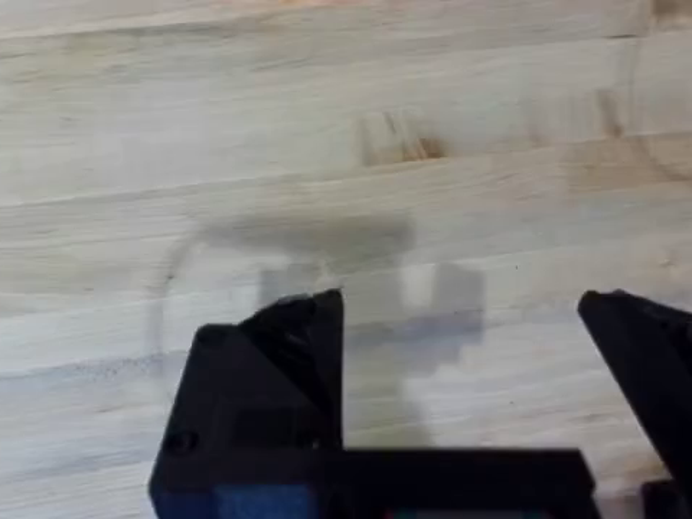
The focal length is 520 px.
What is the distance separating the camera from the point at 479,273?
471mm

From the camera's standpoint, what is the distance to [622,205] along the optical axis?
0.481 m

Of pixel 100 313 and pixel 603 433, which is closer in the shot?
pixel 100 313

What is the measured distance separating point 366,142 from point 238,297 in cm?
17.6

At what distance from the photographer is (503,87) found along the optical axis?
47.2 cm

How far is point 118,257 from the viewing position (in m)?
0.446

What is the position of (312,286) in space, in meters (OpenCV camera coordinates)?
(-0.030, 0.023, 0.459)

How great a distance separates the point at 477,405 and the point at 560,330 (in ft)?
0.332

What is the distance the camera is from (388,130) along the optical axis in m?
0.464

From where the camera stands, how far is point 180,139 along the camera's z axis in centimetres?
45.0

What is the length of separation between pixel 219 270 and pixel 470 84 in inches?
10.85

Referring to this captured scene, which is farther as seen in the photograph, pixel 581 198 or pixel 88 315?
pixel 581 198

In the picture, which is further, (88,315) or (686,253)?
(686,253)

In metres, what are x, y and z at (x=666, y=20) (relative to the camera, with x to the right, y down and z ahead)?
(0.293, -0.218, 0.483)

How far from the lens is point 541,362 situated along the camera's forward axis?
476mm

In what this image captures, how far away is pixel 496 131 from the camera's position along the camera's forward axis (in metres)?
0.472

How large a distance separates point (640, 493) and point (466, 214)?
30.5 centimetres

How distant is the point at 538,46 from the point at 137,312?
423 millimetres

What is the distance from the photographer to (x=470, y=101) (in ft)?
1.541

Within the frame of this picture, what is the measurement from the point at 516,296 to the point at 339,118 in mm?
224

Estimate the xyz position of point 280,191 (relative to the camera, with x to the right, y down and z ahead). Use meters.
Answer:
(-0.057, -0.060, 0.457)
